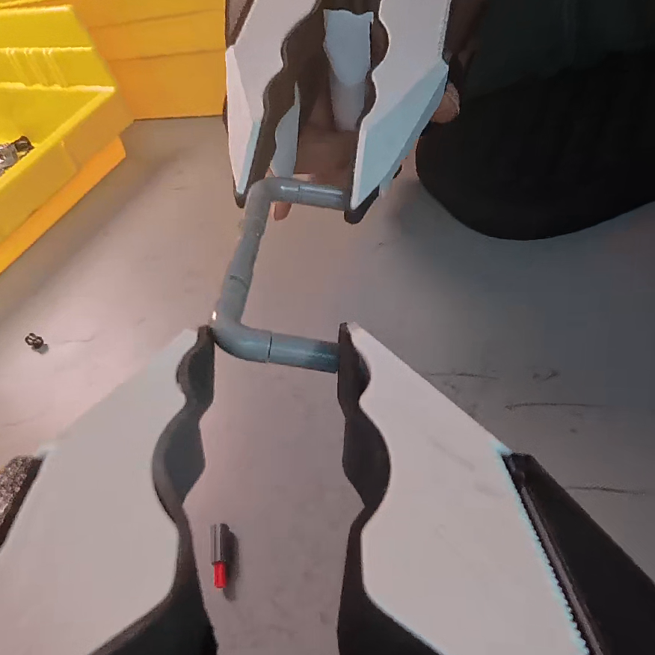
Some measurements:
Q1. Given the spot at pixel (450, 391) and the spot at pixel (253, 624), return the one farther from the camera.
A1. spot at pixel (450, 391)

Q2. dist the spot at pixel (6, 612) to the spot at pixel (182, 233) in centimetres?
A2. 34.0

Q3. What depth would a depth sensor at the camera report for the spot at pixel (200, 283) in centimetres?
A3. 34.8

